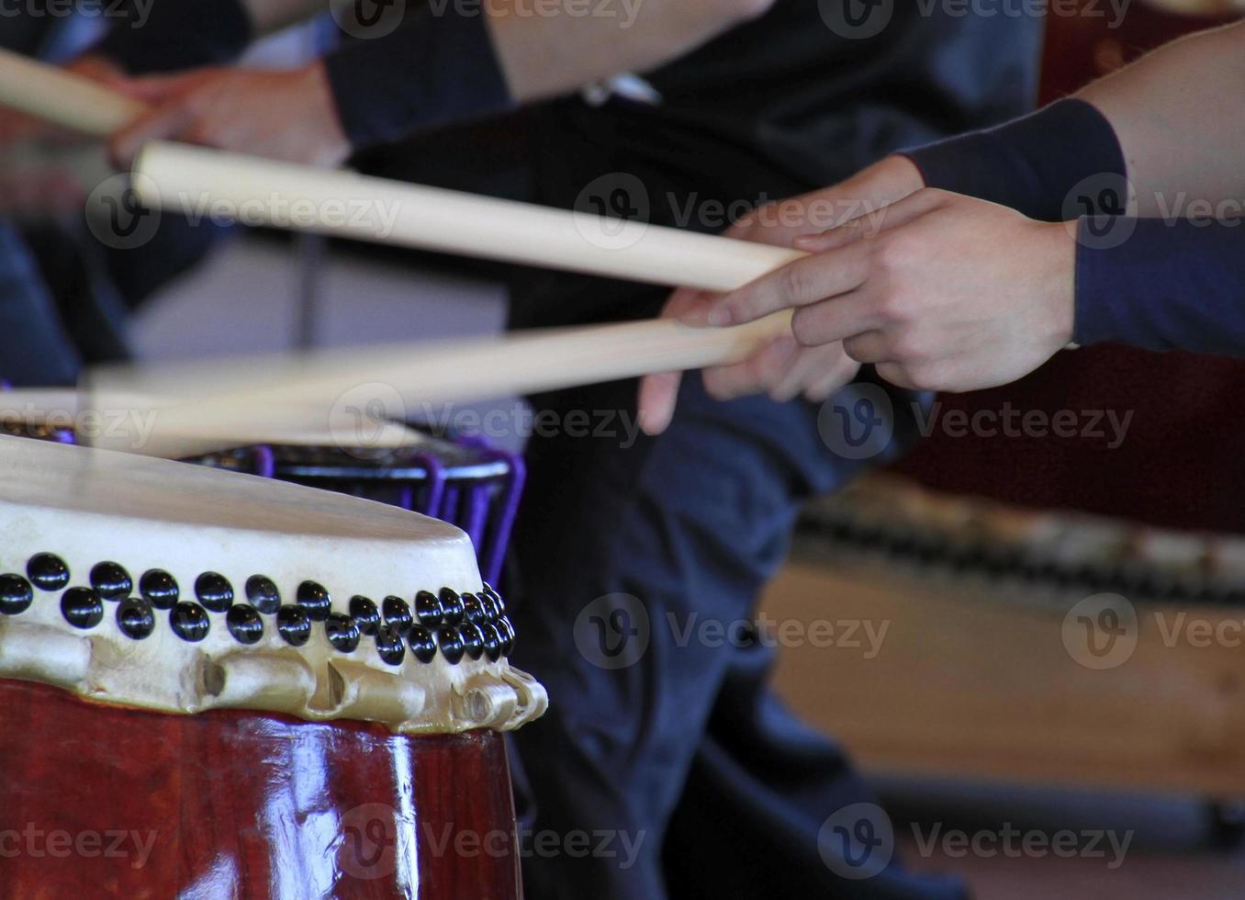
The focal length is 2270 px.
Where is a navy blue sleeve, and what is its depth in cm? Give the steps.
Location: (1034, 164)
Edges: (904, 154), (1123, 164)
Span in the image = √((1123 - 904)² + (164 - 154)²) = 219 px
True span ≈ 9.0 cm
Depth = focal length · true span / span in the image = 2270 · 9.0 / 219 = 93.3 cm
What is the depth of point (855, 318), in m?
0.837
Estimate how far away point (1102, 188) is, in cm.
93.8
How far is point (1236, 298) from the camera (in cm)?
81.5
